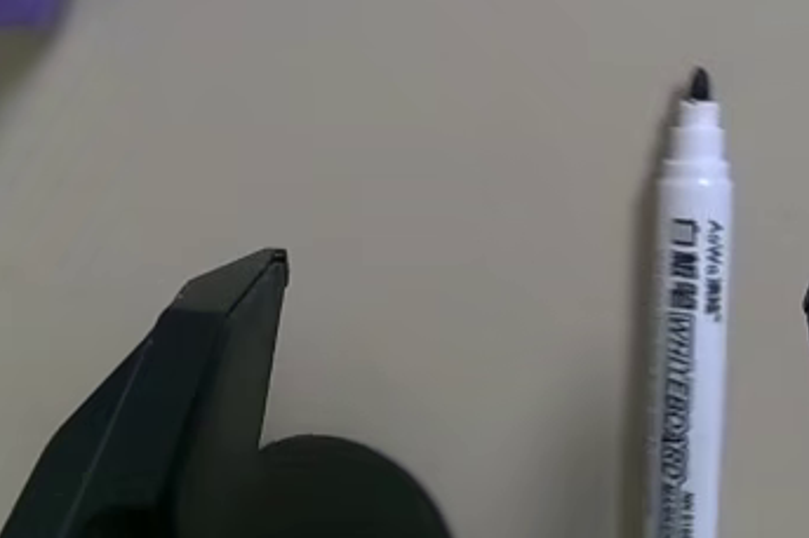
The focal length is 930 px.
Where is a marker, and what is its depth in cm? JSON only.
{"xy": [687, 386], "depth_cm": 18.1}
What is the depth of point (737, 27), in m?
0.177
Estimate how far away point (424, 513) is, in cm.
20.6
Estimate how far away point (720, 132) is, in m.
0.178
